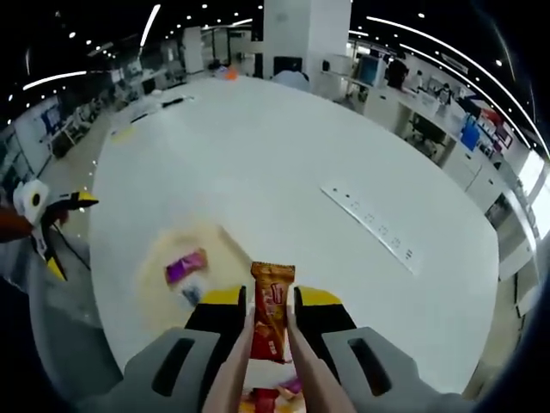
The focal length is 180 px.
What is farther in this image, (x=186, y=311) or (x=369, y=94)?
(x=369, y=94)

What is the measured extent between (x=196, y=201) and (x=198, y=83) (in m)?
1.405

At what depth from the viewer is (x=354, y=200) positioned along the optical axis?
393 mm

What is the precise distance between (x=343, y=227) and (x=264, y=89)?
3.260ft

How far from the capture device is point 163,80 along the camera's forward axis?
3.537 metres

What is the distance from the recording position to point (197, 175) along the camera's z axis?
434mm

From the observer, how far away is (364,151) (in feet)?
1.769

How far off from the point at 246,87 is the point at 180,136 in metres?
0.705

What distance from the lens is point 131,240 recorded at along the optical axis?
306mm

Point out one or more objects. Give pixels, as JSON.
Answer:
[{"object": "orange packet", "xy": [270, 311]}]

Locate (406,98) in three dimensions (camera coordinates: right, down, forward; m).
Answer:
(1.684, -1.371, 1.501)

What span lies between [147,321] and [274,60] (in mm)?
2953

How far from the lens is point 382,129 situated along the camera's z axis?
68.8 centimetres

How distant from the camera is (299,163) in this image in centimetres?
47.4

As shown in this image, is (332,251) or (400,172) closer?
(332,251)

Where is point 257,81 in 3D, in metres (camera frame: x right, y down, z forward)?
(-0.113, -0.957, 1.136)

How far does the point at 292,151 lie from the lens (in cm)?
50.6

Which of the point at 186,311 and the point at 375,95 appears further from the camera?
the point at 375,95
